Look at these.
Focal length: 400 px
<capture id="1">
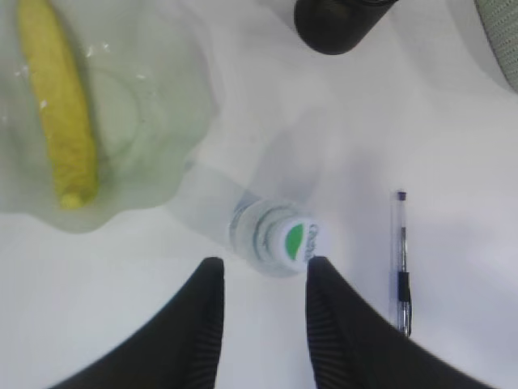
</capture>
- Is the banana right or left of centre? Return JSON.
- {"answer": "left"}
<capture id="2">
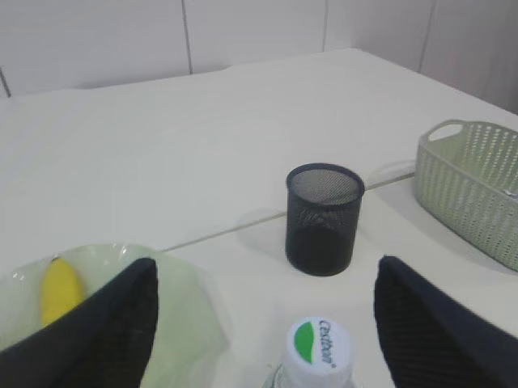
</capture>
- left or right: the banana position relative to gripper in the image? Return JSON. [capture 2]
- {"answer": "left"}
